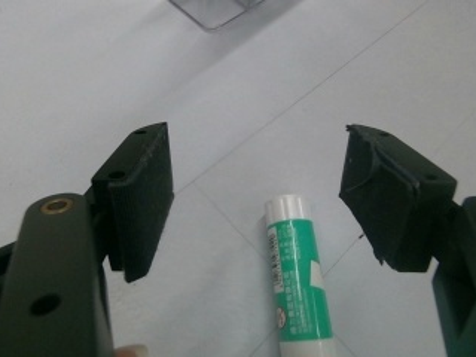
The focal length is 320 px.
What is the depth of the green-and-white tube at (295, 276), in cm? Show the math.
True size ≈ 2.2 cm
Opposite edges: (274, 279), (320, 274)
Apparent size = √((320 − 274)² + (279 − 274)²) = 46 px
Depth = focal length × true size ÷ apparent size = 320 × 2.2 ÷ 46 = 15.3 cm
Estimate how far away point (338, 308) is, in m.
0.174
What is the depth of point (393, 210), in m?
0.086
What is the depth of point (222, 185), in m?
0.199
